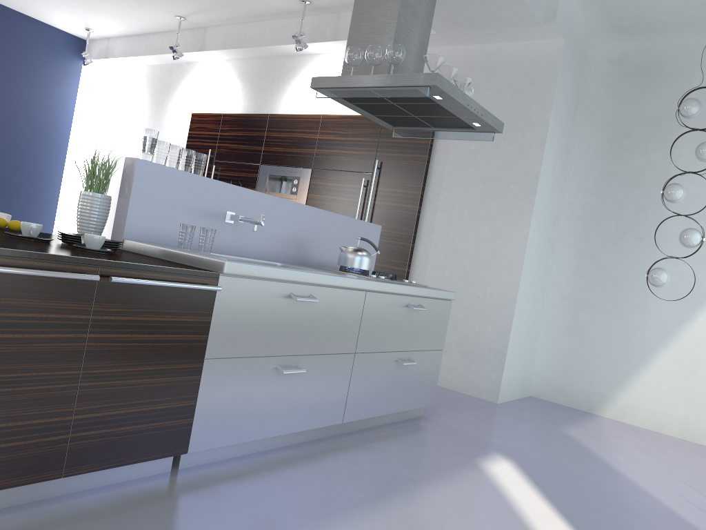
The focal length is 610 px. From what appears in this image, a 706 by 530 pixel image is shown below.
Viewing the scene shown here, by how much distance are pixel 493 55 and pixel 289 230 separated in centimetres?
298

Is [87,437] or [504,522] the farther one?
[504,522]

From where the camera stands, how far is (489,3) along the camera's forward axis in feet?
16.0

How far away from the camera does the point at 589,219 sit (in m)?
5.84

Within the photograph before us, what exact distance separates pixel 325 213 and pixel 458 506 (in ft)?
6.92

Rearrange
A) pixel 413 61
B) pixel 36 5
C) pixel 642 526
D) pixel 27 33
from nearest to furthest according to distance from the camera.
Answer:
pixel 642 526, pixel 413 61, pixel 36 5, pixel 27 33

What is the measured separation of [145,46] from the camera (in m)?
8.26

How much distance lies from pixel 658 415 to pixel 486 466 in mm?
2719

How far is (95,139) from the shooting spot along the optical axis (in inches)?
366

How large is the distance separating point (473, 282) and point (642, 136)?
6.82 ft

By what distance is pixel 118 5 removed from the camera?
289 inches

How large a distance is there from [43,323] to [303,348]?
1.34 m

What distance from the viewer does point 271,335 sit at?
284cm

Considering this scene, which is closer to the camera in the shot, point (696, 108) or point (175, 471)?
point (175, 471)

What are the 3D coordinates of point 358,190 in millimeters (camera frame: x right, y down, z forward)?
(53, -770, 6297)

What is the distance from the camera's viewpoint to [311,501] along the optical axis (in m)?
2.51

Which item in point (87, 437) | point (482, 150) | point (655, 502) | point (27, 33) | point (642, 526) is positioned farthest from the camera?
point (27, 33)

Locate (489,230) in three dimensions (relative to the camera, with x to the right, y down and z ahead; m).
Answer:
(1.23, -0.31, 5.49)

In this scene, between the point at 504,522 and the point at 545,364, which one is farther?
the point at 545,364

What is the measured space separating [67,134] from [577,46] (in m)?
7.23

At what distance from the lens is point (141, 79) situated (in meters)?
8.76

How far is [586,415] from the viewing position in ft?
18.0

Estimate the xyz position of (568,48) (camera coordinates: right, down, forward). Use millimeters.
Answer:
(1892, -1898, 5368)
